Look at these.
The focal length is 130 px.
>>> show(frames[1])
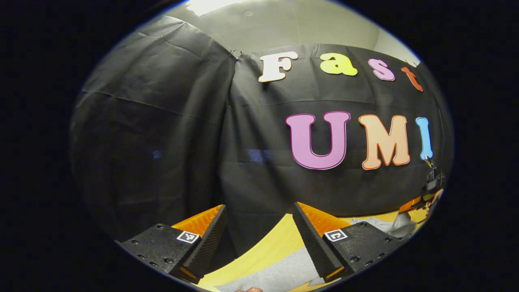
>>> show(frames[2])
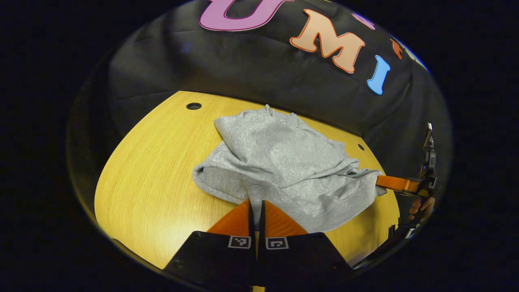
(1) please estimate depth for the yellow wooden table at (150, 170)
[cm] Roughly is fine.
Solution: 19 cm
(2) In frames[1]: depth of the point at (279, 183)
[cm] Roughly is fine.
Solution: 65 cm
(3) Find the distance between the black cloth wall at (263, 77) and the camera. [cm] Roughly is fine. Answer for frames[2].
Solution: 41 cm
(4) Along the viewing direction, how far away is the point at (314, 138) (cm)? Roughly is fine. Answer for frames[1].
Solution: 57 cm
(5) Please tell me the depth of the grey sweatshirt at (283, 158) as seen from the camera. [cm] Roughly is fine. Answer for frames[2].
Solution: 28 cm
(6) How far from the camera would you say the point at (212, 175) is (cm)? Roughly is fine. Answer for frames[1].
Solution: 63 cm
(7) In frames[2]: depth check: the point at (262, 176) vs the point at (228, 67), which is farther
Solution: The point at (228, 67)
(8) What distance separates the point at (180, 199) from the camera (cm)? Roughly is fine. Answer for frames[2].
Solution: 18 cm
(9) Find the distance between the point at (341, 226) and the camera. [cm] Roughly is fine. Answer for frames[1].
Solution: 8 cm
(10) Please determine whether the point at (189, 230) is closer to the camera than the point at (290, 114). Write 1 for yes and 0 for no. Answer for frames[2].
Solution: 1
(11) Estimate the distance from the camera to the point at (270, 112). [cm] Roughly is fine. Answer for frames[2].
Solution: 46 cm
